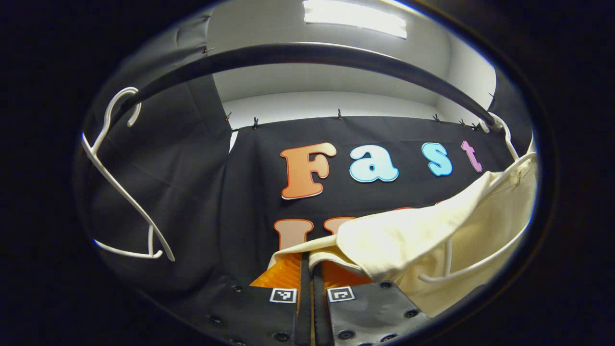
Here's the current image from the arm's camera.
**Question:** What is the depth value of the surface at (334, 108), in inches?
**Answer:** Approx. 50.7 inches.

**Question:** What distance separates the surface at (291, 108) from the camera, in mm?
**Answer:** Approx. 1275 millimetres.

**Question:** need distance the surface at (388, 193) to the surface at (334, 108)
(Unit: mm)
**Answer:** Approx. 1081 millimetres.

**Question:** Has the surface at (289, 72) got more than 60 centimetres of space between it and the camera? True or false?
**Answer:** True.

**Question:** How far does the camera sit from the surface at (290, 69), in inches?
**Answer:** Approx. 47.3 inches.

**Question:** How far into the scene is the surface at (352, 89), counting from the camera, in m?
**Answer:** Approx. 1.480 metres.

